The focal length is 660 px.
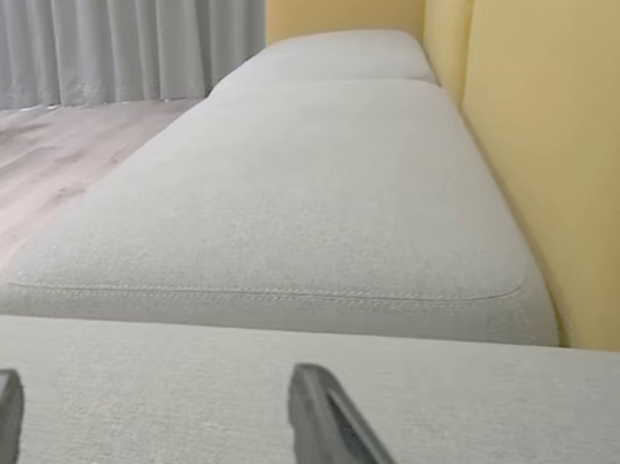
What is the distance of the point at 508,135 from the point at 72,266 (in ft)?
2.070

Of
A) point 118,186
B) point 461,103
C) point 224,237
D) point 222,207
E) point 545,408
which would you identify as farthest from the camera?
point 461,103

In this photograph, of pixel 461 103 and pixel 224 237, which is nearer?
pixel 224 237

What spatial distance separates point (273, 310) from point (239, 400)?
9.64 inches

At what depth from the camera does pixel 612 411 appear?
366 mm

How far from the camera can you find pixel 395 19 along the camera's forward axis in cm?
279.9

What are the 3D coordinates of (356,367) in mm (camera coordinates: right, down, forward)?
(28, 81, 404)

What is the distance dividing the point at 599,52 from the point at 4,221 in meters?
1.666

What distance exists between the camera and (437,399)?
0.369 metres

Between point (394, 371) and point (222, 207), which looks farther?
point (222, 207)

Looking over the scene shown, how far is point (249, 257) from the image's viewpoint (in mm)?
640

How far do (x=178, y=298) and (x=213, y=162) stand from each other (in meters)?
0.318

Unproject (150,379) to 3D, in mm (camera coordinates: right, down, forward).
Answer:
(-92, 86, 377)

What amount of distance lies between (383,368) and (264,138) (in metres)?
0.652

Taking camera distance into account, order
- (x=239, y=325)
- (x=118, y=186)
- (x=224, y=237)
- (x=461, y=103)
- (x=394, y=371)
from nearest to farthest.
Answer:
(x=394, y=371) < (x=239, y=325) < (x=224, y=237) < (x=118, y=186) < (x=461, y=103)

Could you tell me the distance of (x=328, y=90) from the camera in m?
1.418

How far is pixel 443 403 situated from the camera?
36.4 cm

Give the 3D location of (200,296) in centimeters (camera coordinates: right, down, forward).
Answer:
(-10.0, 5.8, 61.0)

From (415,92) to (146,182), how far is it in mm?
752

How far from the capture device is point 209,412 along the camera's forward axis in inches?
13.50

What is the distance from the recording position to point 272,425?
0.333 meters

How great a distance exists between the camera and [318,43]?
93.70 inches

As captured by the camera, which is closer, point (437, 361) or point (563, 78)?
point (437, 361)
